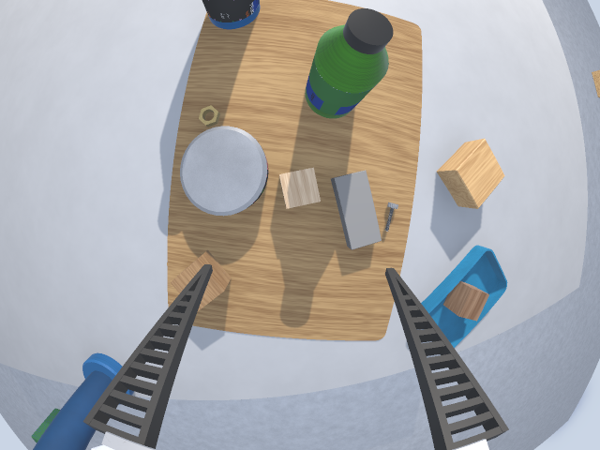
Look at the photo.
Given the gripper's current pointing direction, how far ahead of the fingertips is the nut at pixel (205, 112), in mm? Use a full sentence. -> Looking down the gripper's axis, the fingertips are behind the nut at pixel (205, 112) by 162mm.
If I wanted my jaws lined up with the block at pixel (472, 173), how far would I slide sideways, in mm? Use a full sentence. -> The arm's lateral step to align the jaws with the block at pixel (472, 173) is 189mm right.
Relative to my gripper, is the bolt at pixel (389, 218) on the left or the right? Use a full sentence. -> From the hand's current position, the bolt at pixel (389, 218) is to the right.
